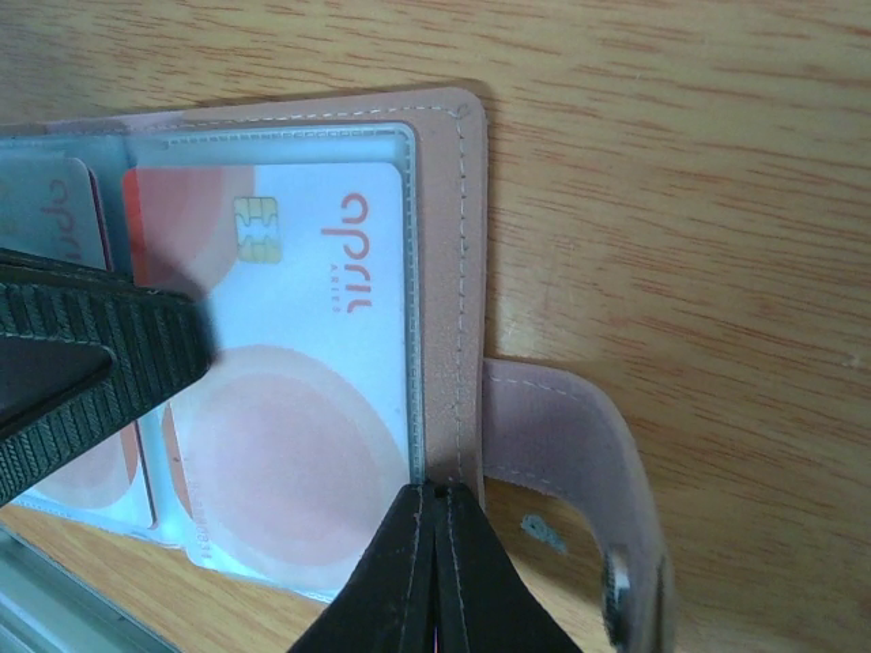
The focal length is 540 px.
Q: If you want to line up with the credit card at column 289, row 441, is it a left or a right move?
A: Left.
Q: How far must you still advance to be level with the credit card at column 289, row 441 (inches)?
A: 0.4 in.
